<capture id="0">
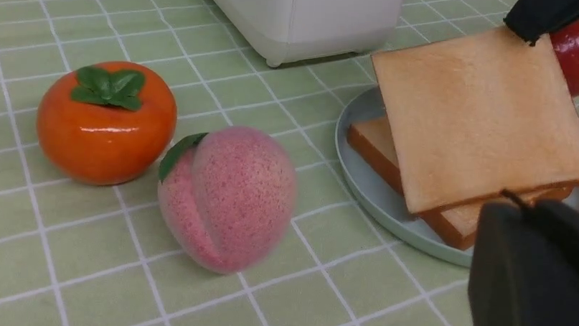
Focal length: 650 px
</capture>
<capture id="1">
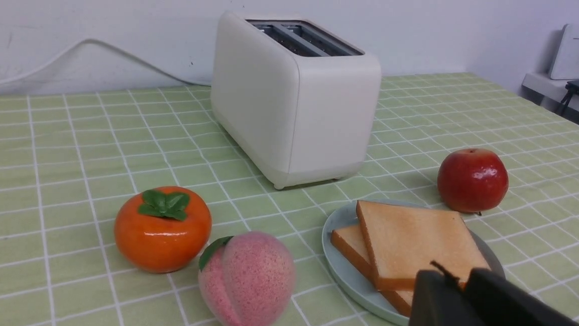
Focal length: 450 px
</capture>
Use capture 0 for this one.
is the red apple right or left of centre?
Right
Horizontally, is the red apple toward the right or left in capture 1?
Right
